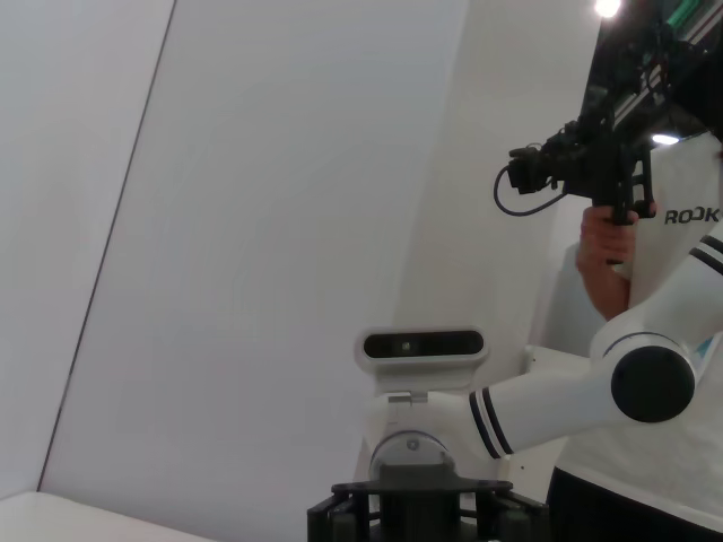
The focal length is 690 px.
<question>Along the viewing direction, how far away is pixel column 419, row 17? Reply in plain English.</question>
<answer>The camera depth at pixel column 419, row 17 is 96 cm.</answer>
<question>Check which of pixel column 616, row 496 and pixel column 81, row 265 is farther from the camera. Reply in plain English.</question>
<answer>Of pixel column 616, row 496 and pixel column 81, row 265, the more distant from the viewpoint is pixel column 616, row 496.</answer>
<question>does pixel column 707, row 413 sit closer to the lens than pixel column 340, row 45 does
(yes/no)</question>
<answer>No</answer>
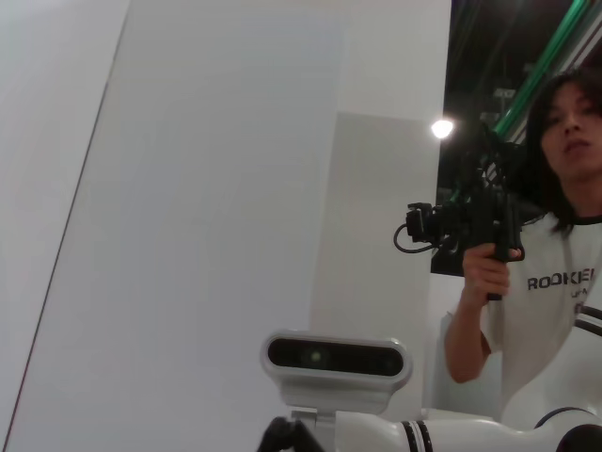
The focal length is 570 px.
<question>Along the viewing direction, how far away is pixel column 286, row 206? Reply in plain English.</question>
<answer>The camera depth at pixel column 286, row 206 is 93 cm.</answer>
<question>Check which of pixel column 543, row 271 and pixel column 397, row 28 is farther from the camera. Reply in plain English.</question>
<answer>Of pixel column 543, row 271 and pixel column 397, row 28, the more distant from the viewpoint is pixel column 397, row 28.</answer>
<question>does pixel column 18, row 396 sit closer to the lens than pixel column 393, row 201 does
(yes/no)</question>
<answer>Yes</answer>
